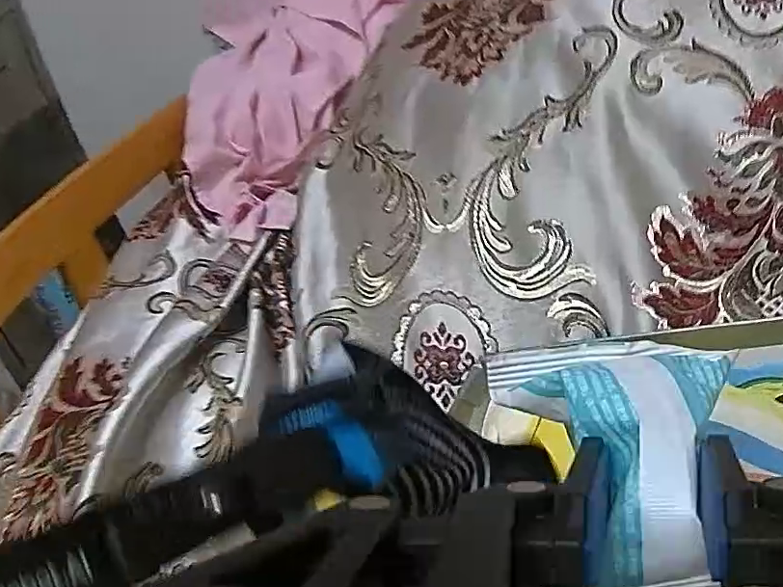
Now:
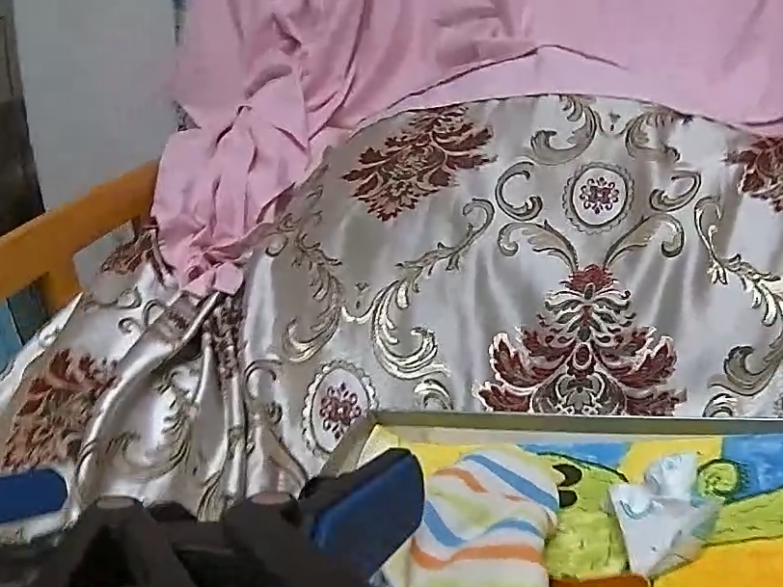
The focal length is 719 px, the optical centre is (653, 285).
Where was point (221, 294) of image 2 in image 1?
[273, 233]
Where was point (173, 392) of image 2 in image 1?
[209, 387]
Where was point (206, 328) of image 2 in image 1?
[255, 282]
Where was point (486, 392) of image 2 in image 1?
[654, 298]
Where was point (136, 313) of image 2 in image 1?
[169, 285]
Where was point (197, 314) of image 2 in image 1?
[243, 267]
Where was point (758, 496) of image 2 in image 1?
out of view
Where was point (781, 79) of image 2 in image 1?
out of view
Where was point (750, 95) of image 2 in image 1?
out of view
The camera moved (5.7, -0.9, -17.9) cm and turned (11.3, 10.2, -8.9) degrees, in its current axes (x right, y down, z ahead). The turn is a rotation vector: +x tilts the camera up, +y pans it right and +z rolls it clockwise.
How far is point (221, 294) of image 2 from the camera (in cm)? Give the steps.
In image 1: (273, 233)
Lens distortion: too large to triangulate
Depth by eye: about 60.8 cm
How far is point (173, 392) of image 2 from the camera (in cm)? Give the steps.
In image 1: (209, 387)
Lens distortion: too large to triangulate
Depth by eye: about 45.7 cm
